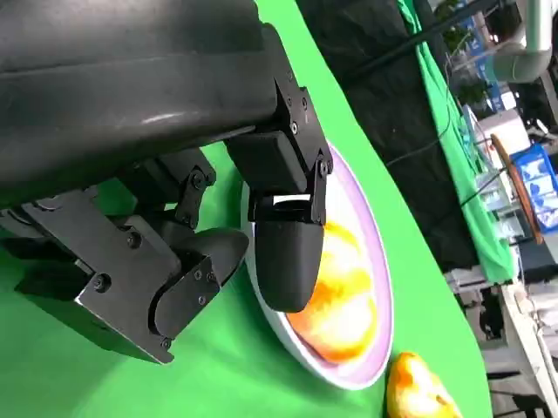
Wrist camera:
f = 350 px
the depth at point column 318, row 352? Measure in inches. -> Roughly 8.2 in
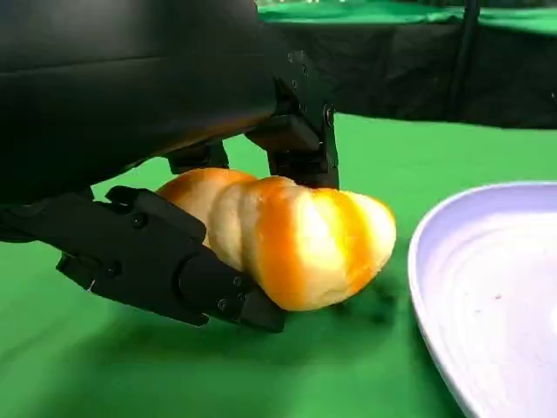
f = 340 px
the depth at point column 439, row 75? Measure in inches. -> Roughly 25.8 in
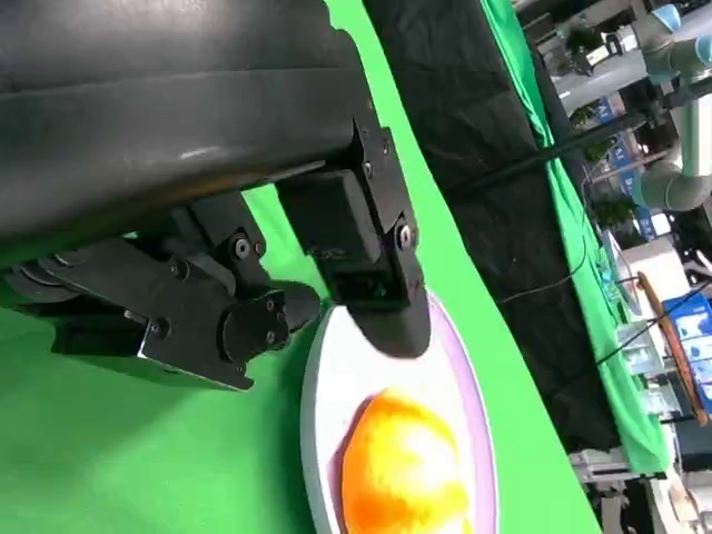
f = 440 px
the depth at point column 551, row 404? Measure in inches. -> Roughly 35.1 in
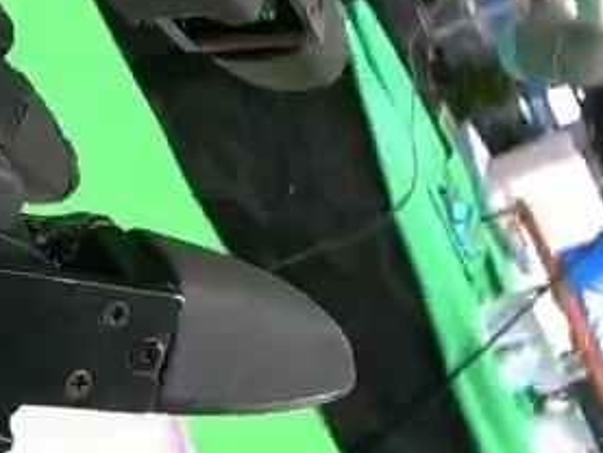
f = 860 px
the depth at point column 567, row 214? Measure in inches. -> Roughly 80.8 in
